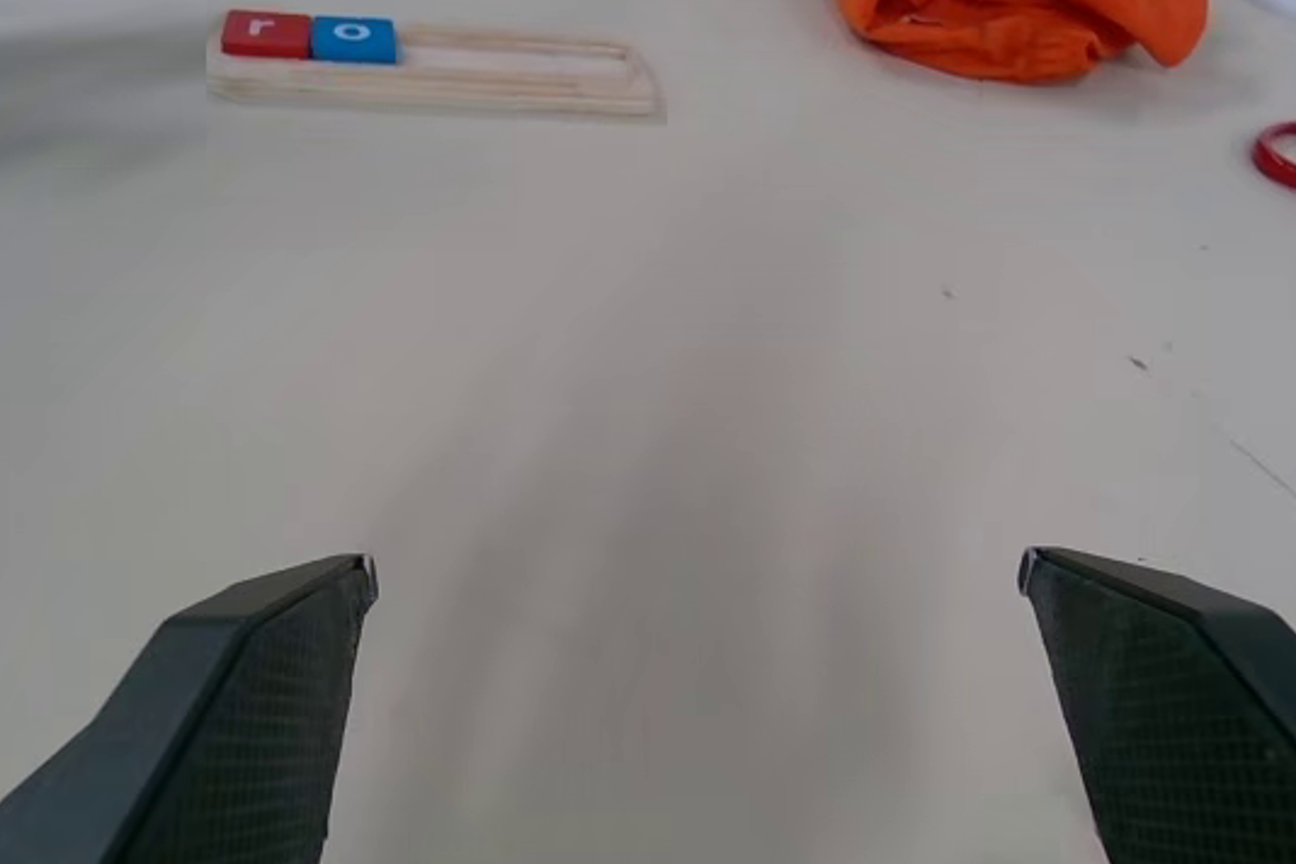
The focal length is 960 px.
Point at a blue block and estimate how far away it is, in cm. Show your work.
Position in the image: (340, 37)
Edge pixels: (311, 38), (398, 41)
Size in the image = √((398 − 311)² + (41 − 38)²) = 87 px
Physical size ≈ 3.4 cm
Depth = focal length × physical size ÷ size in the image = 960 × 3.4 ÷ 87 = 37.5 cm
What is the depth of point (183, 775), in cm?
6.2
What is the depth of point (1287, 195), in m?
0.403
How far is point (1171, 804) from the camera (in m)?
0.077
